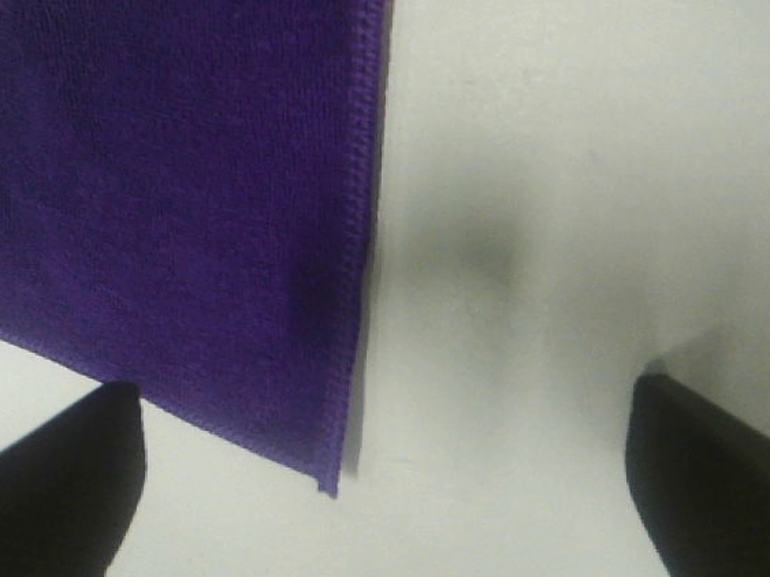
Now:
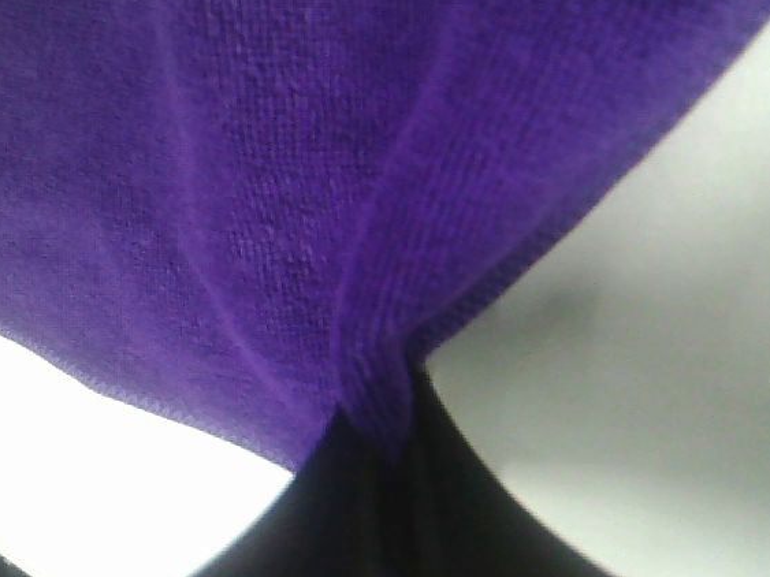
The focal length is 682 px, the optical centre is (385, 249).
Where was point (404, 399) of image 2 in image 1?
on the gripper
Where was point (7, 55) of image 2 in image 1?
out of view
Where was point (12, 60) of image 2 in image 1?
out of view
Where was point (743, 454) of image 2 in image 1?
[377, 315]
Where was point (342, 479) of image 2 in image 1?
on the gripper
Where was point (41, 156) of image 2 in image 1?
out of view
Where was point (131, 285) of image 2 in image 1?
out of view
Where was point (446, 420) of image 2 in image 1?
on the gripper
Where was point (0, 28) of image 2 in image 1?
out of view
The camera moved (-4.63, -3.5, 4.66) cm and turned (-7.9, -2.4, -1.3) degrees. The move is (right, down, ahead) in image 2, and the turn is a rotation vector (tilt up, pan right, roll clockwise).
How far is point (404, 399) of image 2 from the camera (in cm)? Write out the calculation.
In image 1: it moves with the camera, so can't triangulate
Estimated depth ~ 10.5 cm
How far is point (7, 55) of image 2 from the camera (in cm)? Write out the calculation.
In image 1: out of view, so can't triangulate
Estimated depth ~ 12.2 cm
